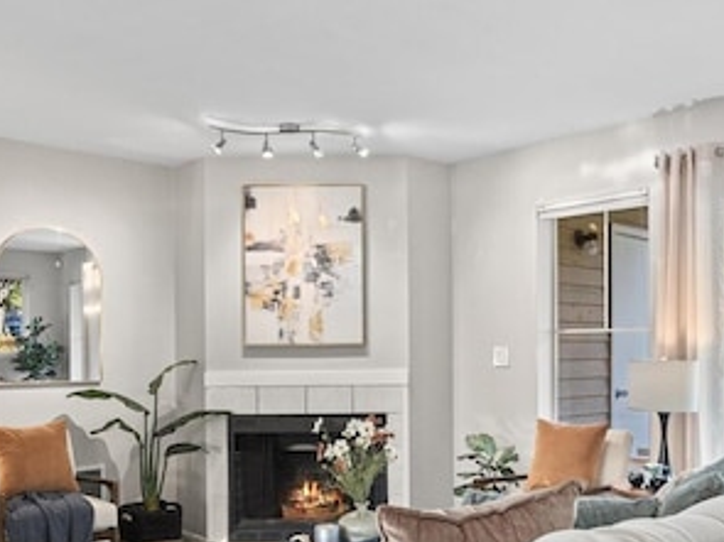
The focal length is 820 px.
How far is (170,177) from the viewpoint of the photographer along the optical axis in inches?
238

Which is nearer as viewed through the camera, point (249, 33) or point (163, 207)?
point (249, 33)

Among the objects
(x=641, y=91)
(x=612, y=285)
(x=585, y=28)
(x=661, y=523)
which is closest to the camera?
(x=661, y=523)

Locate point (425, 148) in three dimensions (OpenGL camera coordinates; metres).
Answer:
(0.43, 0.79, -5.44)

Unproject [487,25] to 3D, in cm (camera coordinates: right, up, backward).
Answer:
(52, 100, -347)

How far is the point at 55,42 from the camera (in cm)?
371

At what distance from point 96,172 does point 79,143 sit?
12.5 inches

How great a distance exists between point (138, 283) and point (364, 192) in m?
1.69

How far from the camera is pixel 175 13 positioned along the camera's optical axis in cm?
339

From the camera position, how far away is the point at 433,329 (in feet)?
18.6

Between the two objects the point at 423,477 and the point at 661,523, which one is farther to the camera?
the point at 423,477

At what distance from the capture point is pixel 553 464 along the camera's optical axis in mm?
4334

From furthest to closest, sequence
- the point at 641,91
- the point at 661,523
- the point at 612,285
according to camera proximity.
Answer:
1. the point at 612,285
2. the point at 641,91
3. the point at 661,523

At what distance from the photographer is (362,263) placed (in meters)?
5.58

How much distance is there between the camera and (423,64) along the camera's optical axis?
3.93 metres

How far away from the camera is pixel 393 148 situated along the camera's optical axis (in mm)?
5433

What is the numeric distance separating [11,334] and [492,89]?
3.29 metres

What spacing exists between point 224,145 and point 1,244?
1496 mm

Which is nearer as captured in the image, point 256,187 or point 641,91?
point 641,91

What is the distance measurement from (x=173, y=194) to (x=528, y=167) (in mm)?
2518

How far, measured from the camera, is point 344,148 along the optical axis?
5.41 m

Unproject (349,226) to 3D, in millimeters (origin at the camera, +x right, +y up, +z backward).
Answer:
(-71, 285, -5607)

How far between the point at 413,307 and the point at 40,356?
95.5 inches
